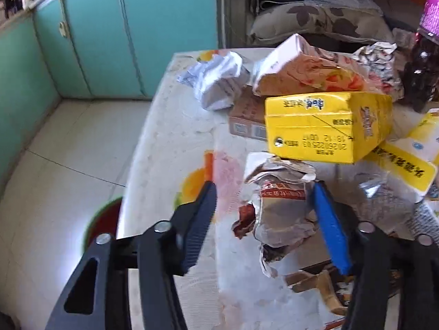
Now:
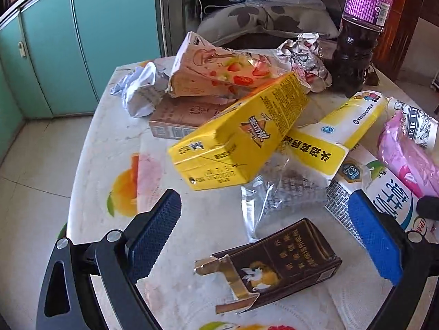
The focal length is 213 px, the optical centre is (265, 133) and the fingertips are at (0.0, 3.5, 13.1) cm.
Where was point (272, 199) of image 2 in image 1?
[371, 208]
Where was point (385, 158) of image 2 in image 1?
out of view
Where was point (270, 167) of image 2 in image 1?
[369, 177]
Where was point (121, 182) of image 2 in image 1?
[192, 183]
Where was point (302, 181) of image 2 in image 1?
[397, 194]
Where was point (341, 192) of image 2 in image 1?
[422, 209]
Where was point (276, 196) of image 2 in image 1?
[375, 206]
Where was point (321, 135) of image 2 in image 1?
[414, 151]
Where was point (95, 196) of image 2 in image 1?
[158, 194]
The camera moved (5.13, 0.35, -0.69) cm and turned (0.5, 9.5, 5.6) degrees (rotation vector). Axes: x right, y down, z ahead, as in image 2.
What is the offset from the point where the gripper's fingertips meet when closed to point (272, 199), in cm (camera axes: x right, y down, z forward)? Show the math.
Same point in image 1: (371, 208)
Lens distortion: too large to triangulate
Estimated depth ~ 14.4 cm
Right of the camera = (x - centre x) * depth / focal length = (272 - 265) * 14.4 / 213 = 0.5 cm
Down from the camera = (y - centre y) * depth / focal length = (199 - 133) * 14.4 / 213 = 4.5 cm
Offset = (right, down, depth) - fingertips = (0.5, 4.5, 14.4) - (0.0, 3.5, 13.1) = (0.5, 1.0, 1.3) cm
Between the fingers? maybe
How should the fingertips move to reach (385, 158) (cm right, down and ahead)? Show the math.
Same point in image 1: out of view, so can't triangulate
Estimated depth ~ 15.6 cm
Right of the camera ~ 10.0 cm
Down from the camera ~ 2.1 cm
Offset = (right, down, depth) - fingertips = (10.0, 2.1, 15.6) - (0.0, 3.5, 13.1) = (10.0, -1.4, 2.5) cm
Between the fingers? no
